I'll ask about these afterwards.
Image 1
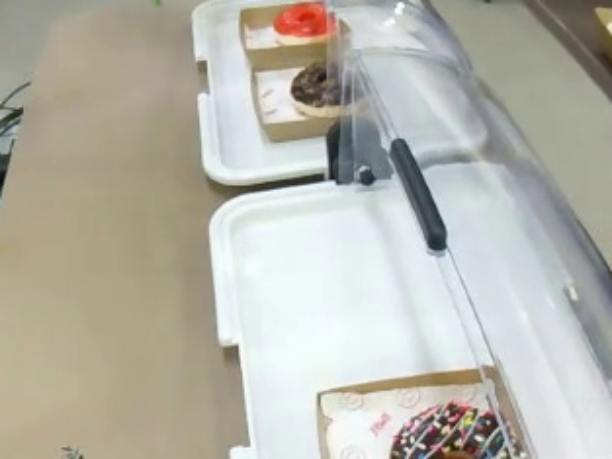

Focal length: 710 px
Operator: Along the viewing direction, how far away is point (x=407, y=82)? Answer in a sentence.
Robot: In this image, the depth of point (x=407, y=82) is roughly 0.555 meters.
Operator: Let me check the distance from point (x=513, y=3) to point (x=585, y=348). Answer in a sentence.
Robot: The segment joining point (x=513, y=3) and point (x=585, y=348) has a length of 3.038 meters.
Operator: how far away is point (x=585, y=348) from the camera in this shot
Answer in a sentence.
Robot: Looking through the camera, point (x=585, y=348) is about 0.385 meters away.
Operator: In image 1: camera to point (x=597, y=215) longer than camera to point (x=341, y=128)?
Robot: yes
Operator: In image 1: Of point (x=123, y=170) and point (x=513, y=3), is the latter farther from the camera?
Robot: yes
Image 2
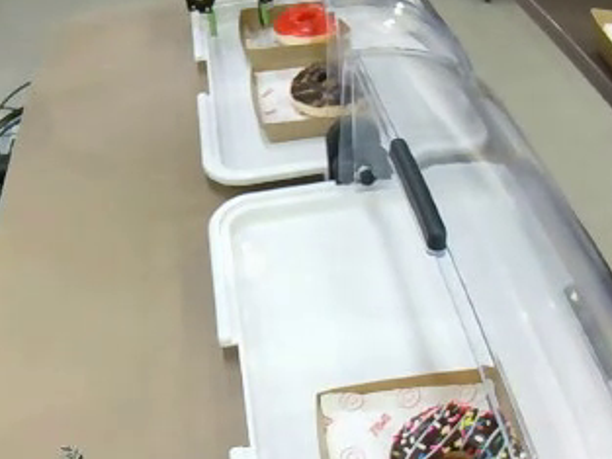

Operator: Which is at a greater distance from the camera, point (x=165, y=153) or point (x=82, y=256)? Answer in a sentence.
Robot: Checking point (x=165, y=153) against point (x=82, y=256), the farther from the camera turns out to be point (x=165, y=153).
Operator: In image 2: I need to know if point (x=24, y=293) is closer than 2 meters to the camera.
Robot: yes
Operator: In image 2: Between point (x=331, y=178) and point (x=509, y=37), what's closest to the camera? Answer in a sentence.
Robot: From the camera's viewpoint, the closer of point (x=331, y=178) and point (x=509, y=37) is point (x=331, y=178).
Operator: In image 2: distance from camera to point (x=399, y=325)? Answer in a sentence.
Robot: Along the camera's viewing axis, point (x=399, y=325) is 0.579 meters out.
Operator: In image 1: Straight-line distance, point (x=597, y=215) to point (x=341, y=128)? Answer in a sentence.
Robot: Taking depth into account, point (x=597, y=215) and point (x=341, y=128) are 1.584 meters apart.
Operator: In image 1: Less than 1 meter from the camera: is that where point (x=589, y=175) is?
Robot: no
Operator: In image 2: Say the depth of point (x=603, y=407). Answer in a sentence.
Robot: Point (x=603, y=407) appears at a camera distance of 0.357 meters.
